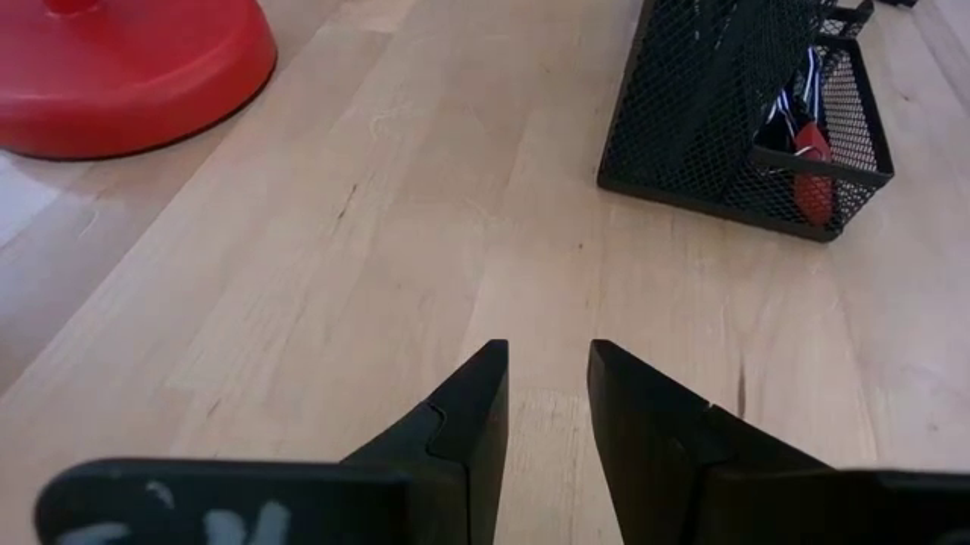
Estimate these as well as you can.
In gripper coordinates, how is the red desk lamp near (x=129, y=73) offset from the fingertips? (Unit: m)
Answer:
0.175 metres left, then 0.067 metres up, then 0.143 metres forward.
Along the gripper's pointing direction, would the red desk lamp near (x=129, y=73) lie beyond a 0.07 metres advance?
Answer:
Yep.
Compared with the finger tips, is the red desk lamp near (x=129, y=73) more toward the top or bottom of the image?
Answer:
Top.
